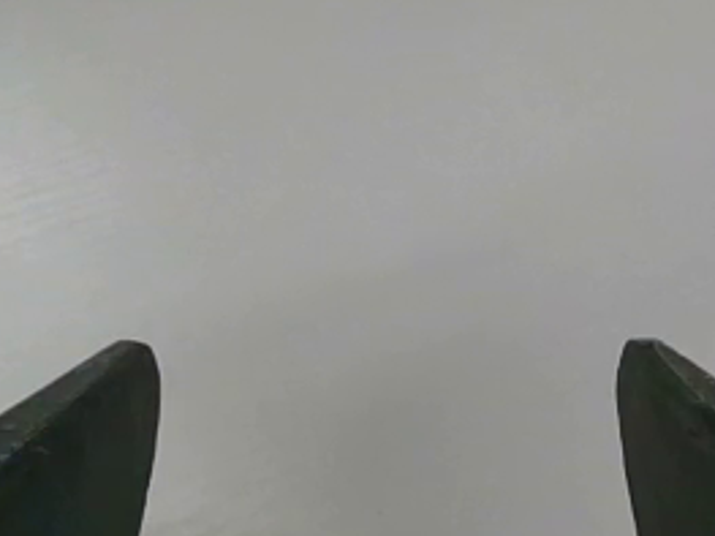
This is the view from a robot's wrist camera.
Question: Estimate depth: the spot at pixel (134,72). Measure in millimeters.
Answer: 391 millimeters

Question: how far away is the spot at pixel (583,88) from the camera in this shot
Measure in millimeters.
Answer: 405 millimeters

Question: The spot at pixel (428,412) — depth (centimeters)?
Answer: 35.0 centimeters

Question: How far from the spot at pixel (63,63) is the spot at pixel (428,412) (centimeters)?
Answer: 18.2 centimeters

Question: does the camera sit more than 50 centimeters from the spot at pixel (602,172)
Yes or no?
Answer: no

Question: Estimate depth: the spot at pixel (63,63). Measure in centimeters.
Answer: 39.1 centimeters

